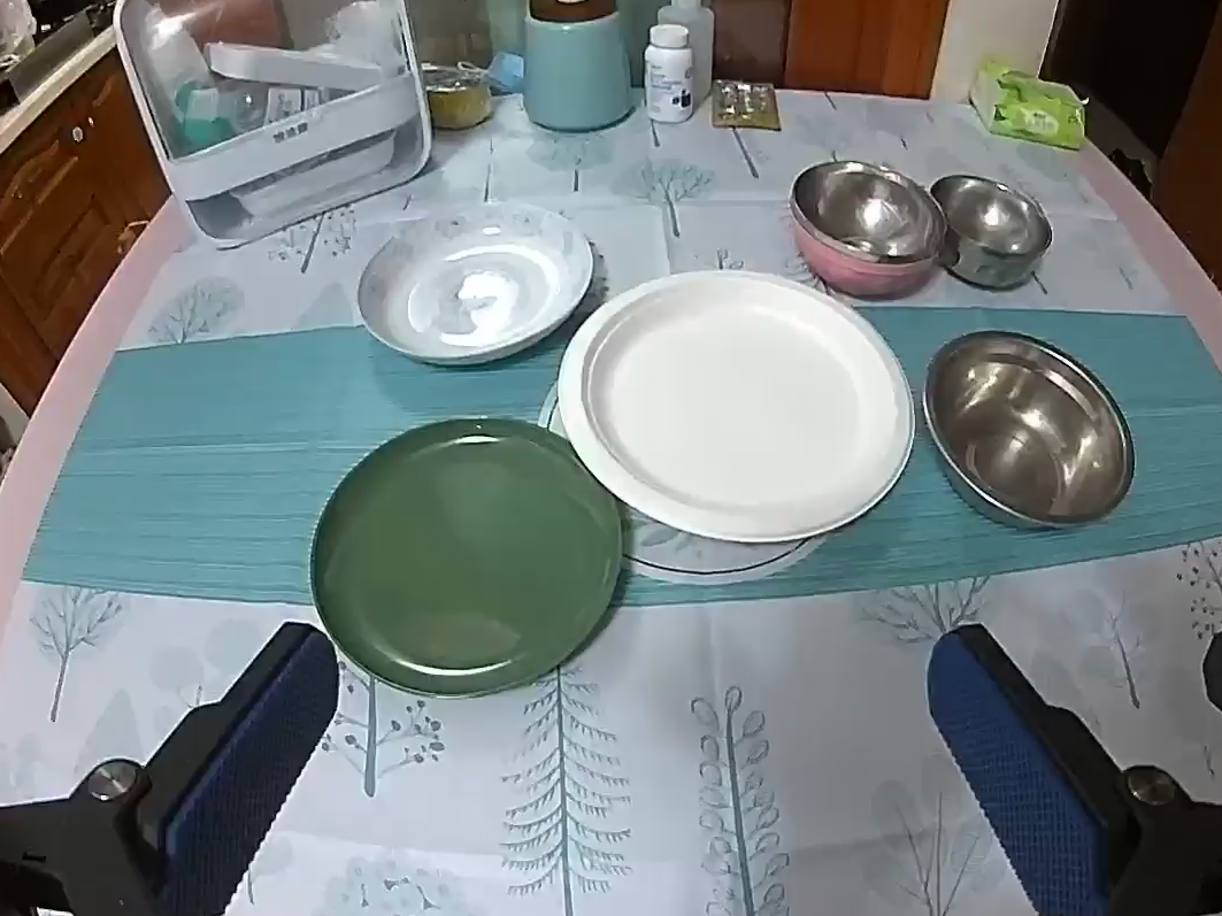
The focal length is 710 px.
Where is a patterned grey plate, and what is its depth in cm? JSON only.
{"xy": [476, 282], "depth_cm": 53.0}
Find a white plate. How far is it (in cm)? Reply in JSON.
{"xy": [737, 405], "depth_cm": 45.4}
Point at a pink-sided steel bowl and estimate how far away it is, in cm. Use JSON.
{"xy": [867, 226], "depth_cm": 51.8}
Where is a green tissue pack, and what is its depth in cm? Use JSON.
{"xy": [1030, 106], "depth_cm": 67.7}
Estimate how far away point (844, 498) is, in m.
0.402
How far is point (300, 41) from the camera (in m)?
0.512
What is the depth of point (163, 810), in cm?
6.1
